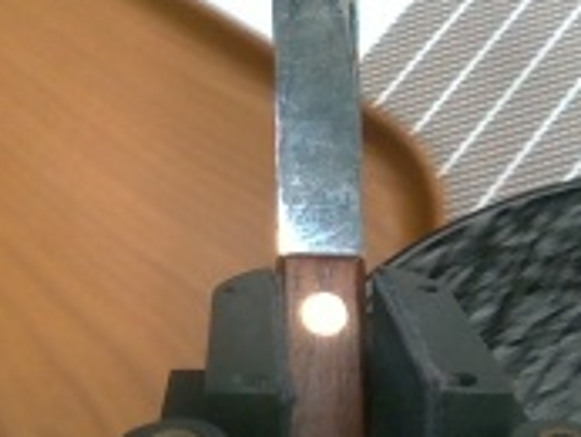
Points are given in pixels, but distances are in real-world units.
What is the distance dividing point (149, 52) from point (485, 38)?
0.300 feet

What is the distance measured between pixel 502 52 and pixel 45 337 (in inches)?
5.49

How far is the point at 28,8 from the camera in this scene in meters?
0.216

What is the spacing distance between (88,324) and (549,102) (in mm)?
129

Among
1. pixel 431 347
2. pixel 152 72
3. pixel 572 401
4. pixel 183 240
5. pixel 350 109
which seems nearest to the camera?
pixel 431 347

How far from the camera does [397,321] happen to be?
3.43 inches

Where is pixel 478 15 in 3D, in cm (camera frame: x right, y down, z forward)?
(5.1, -5.5, 20.8)

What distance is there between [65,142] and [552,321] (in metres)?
0.129

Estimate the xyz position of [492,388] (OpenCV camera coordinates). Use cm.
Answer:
(2.0, 1.7, 7.3)

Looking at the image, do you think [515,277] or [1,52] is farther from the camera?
[1,52]

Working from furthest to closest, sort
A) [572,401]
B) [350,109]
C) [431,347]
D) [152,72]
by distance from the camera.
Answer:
[152,72]
[572,401]
[350,109]
[431,347]

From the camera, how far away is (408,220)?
0.586 ft

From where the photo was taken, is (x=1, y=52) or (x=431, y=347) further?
(x=1, y=52)

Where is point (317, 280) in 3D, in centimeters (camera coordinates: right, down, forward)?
(0.3, 0.8, 9.5)

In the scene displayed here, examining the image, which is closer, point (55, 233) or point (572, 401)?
point (572, 401)

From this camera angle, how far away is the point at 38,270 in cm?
18.0

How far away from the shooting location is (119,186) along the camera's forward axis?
0.189 metres

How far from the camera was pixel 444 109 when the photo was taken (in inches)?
7.71

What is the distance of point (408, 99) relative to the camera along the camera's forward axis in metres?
0.198

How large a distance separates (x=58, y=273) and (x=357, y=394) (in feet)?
0.369

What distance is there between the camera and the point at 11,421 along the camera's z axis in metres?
0.164

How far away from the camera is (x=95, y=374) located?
6.62 inches

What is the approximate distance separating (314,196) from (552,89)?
120mm
